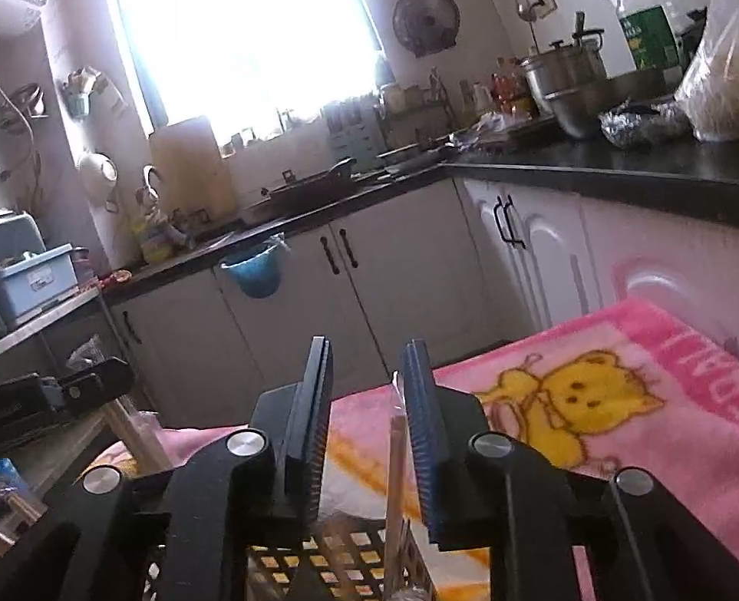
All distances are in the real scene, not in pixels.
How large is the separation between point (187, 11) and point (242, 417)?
6.045ft

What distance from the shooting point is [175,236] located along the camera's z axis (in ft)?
5.948

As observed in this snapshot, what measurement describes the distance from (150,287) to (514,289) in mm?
1171

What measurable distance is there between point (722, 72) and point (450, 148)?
1311 millimetres

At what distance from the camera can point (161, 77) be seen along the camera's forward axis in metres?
1.902

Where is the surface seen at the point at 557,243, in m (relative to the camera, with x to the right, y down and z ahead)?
(0.338, -0.096, 0.797)

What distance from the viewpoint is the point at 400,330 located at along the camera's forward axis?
156.4 cm

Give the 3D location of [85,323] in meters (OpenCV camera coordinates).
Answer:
(-1.026, 0.113, 1.492)

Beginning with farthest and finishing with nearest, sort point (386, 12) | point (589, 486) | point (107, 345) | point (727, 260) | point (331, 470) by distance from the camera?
point (386, 12), point (107, 345), point (331, 470), point (727, 260), point (589, 486)

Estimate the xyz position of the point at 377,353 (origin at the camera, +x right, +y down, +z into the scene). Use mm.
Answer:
(28, 179, 1587)

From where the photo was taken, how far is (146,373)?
1.584 m

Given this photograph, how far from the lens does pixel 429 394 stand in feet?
0.322

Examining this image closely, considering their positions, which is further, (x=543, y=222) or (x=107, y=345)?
(x=107, y=345)

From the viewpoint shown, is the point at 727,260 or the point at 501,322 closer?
the point at 727,260

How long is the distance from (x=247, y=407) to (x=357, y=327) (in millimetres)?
508

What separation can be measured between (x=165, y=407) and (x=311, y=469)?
176.3 centimetres

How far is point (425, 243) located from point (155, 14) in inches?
68.50

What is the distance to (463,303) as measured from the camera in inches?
60.63

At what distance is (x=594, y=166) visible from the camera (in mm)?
519

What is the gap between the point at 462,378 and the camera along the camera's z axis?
0.543 metres

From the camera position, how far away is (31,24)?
4.530ft

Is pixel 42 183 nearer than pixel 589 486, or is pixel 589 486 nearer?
pixel 589 486

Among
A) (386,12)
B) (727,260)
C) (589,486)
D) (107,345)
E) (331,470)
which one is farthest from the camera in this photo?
(386,12)
